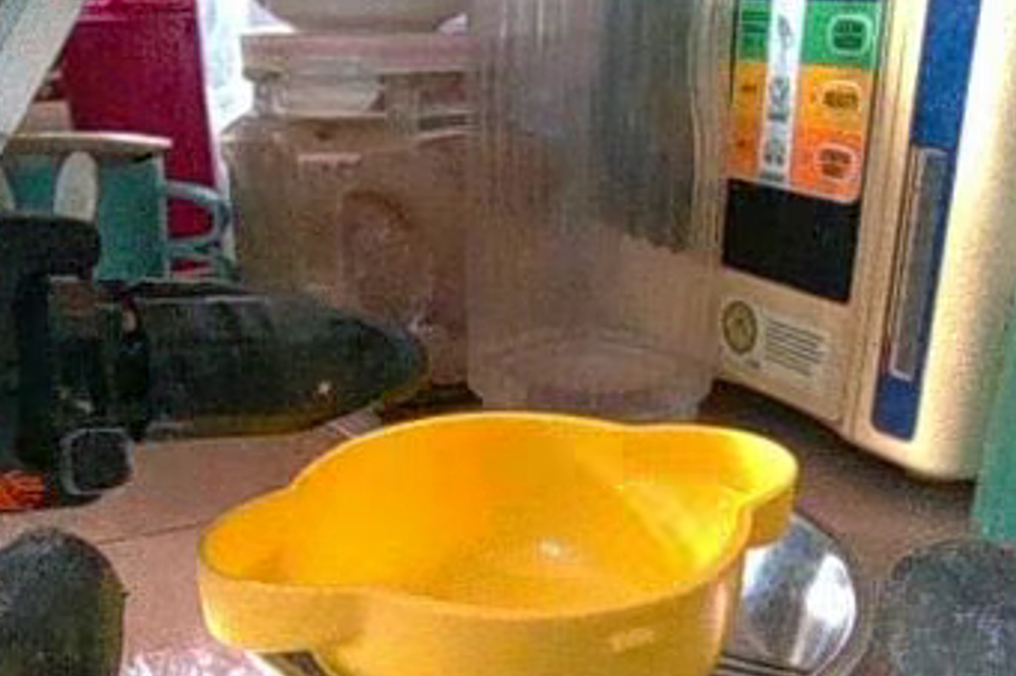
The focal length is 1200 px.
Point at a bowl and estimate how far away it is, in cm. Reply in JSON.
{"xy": [510, 564], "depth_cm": 32.5}
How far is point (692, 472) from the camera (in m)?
0.304
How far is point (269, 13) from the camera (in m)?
0.457
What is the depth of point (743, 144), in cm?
42.1
